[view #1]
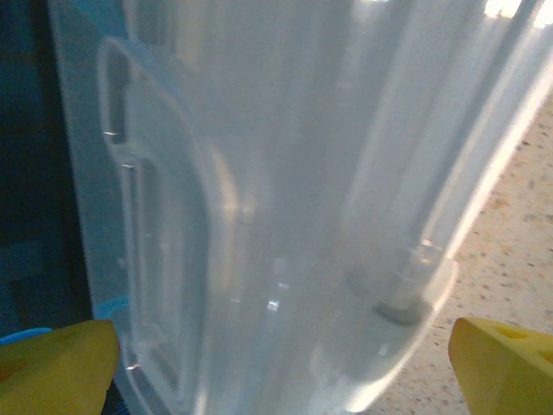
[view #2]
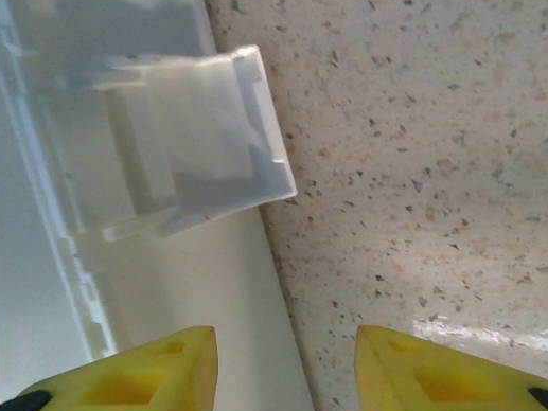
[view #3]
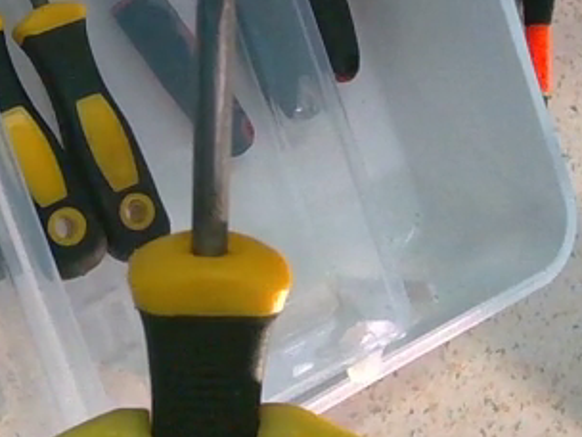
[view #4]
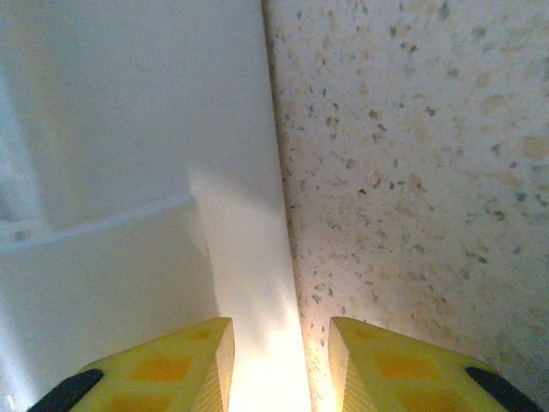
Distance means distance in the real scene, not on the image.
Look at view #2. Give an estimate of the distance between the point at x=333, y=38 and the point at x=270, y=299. ~8.7 centimeters.
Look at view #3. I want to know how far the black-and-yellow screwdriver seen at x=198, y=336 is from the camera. ~7.8 centimeters.
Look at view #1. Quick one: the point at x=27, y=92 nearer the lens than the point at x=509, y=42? No.
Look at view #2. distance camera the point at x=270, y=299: ~14.5 centimeters.
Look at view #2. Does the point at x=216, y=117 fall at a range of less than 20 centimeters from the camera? Yes.
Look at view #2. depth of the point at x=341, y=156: ~12.4 centimeters.
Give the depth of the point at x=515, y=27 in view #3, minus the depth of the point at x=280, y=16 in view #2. 12.3 centimeters.
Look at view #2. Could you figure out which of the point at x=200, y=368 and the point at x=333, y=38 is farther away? The point at x=333, y=38.
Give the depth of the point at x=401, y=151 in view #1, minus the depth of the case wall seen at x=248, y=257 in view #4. 4.1 centimeters.
